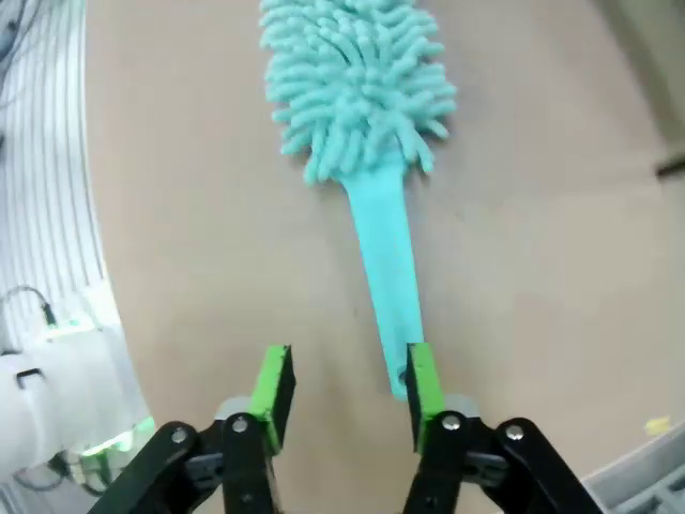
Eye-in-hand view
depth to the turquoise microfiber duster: 0.224m
